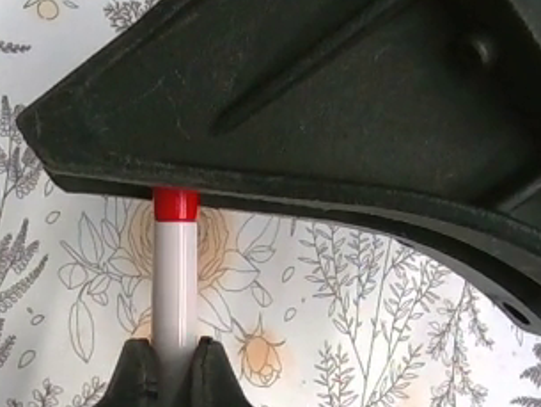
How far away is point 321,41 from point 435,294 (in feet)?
0.674

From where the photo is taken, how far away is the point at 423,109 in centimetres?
12.6

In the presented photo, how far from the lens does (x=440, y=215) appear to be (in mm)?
120

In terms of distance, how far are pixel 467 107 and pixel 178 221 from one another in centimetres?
5.5

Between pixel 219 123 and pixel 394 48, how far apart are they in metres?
0.033

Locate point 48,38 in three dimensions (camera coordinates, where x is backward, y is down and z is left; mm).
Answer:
(-236, -56, 76)

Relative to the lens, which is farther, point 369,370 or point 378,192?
point 369,370

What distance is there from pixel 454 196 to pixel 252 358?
0.491 feet

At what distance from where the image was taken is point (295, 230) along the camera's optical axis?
0.904 feet

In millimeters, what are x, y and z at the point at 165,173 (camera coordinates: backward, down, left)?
(-123, -5, 19)

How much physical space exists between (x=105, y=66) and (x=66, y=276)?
12.0cm

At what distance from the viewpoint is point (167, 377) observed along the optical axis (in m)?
0.127

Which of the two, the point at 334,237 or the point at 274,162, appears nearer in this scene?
the point at 274,162

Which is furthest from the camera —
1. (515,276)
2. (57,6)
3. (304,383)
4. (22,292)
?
(304,383)

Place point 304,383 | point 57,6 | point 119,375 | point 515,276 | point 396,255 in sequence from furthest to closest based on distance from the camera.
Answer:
1. point 396,255
2. point 304,383
3. point 57,6
4. point 515,276
5. point 119,375

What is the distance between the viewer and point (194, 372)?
0.395 feet

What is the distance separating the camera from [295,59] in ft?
0.410

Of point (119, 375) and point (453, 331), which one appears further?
point (453, 331)

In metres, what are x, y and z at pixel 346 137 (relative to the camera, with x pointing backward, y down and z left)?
(-0.125, -0.011, -0.013)

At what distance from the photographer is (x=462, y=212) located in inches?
4.72

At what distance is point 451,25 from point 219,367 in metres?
0.071

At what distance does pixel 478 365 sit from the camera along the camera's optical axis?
31.4 centimetres

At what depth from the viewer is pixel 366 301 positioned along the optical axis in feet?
0.946
